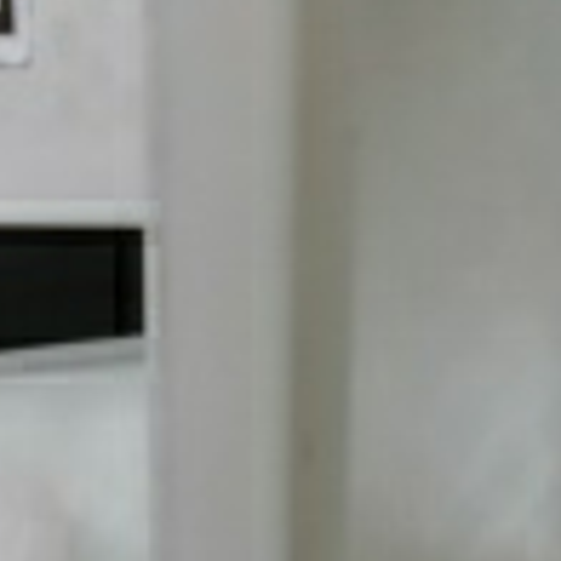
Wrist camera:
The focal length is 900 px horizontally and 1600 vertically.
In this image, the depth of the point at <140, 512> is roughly 0.172 meters.
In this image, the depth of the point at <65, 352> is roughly 0.172 meters.
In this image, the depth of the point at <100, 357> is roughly 0.171 meters.
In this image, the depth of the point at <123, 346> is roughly 0.172 meters.
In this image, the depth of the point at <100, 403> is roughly 0.169 meters.
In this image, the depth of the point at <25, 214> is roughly 0.159 meters.
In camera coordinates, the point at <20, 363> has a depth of 0.171 meters.
